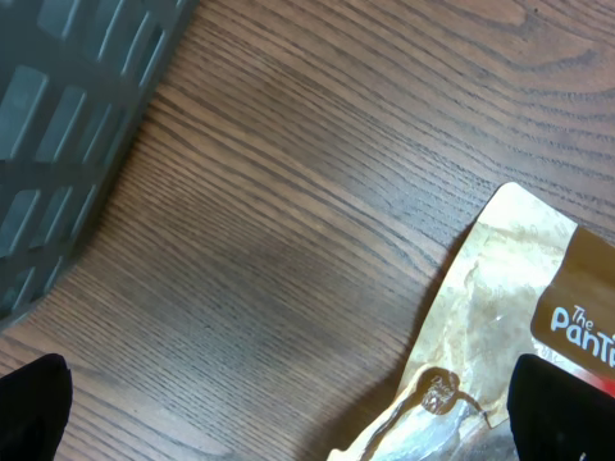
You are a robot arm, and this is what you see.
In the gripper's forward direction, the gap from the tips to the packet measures 0.094 metres.
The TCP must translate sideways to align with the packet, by 0.126 metres right.
